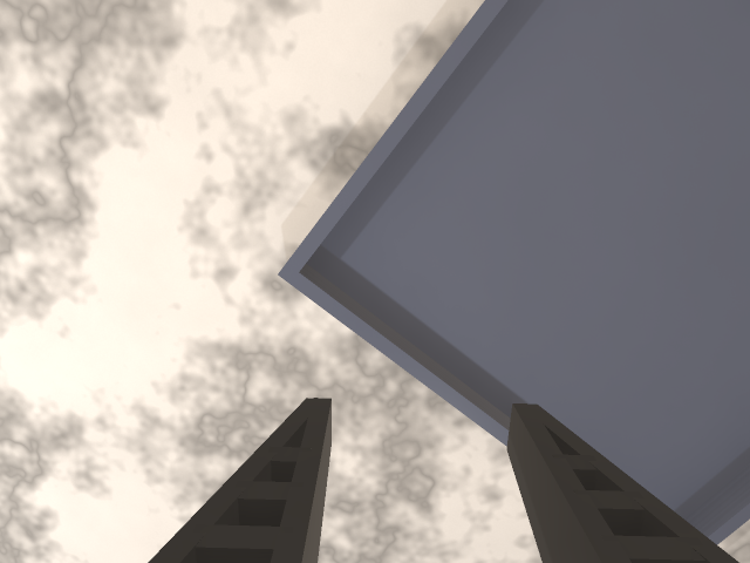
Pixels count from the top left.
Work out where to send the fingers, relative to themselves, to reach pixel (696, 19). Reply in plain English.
13.2cm right, 9.2cm up and 17.1cm forward to reach pixel (696, 19).
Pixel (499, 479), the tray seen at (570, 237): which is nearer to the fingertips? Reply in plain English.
The tray seen at (570, 237), it's closer.
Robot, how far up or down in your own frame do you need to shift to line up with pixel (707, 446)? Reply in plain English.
Move 11.9cm down.
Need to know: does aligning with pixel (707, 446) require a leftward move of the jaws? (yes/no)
no
